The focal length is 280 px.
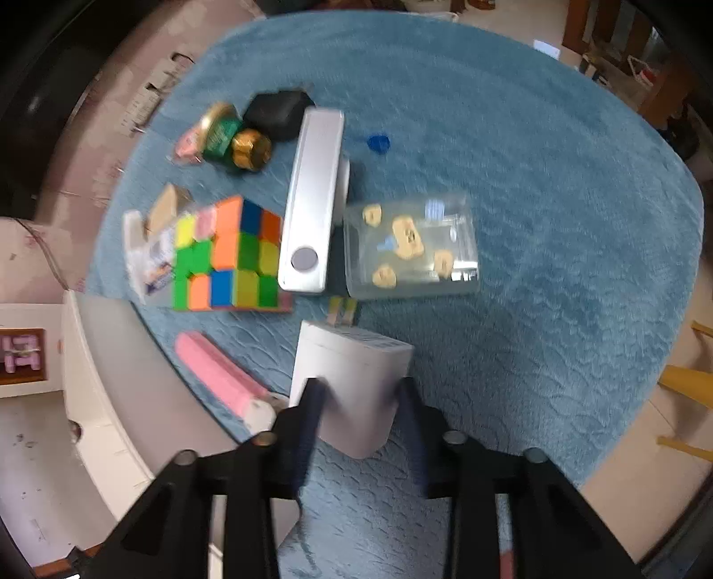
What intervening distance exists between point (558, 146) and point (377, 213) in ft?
0.410

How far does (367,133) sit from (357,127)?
0.010m

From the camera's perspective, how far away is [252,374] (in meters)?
0.173

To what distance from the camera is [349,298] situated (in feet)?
0.495

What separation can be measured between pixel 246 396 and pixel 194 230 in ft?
0.323

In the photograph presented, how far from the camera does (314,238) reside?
120mm

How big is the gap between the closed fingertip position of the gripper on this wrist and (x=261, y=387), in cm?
6.6

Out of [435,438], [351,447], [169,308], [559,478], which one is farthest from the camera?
[169,308]

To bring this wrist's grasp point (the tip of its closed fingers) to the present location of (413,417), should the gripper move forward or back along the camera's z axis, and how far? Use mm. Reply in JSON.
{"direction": "back", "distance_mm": 43}

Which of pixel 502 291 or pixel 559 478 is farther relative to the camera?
pixel 502 291

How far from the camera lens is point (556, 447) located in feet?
0.366

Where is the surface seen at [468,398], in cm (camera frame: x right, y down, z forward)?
(5.6, 4.3, 13.0)

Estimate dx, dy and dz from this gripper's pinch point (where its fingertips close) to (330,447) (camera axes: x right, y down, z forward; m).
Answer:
(-0.020, 0.045, 0.026)

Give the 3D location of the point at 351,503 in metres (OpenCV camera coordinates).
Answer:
(-0.006, 0.124, 0.150)

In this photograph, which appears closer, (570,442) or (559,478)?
(559,478)

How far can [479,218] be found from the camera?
12.9 centimetres

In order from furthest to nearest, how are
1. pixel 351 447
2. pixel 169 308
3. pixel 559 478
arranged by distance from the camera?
pixel 169 308 > pixel 351 447 > pixel 559 478

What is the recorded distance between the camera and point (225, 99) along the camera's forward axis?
197mm

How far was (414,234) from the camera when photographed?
0.457ft

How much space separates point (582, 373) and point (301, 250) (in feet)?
0.518

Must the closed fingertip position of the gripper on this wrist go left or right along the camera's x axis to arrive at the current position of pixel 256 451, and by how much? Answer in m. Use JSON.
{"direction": "left", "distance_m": 0.030}

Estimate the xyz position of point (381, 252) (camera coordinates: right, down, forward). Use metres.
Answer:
(0.011, -0.034, 0.145)

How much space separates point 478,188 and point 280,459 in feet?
0.500

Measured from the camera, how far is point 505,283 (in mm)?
125

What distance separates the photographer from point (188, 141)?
19.0 centimetres

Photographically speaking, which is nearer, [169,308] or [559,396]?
[559,396]

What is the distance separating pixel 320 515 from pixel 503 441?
13.4 cm
